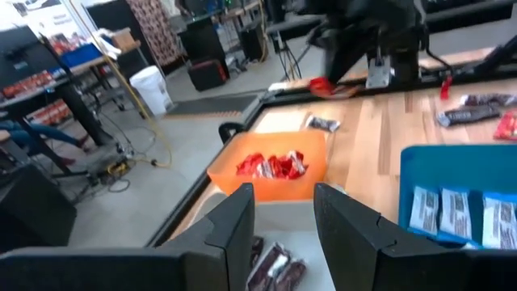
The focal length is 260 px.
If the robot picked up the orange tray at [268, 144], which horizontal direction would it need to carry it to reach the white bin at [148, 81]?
left
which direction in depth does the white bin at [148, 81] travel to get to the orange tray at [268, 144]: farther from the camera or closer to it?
closer
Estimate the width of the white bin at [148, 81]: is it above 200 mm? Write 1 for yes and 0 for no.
1
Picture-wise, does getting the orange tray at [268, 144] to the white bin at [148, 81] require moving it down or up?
up
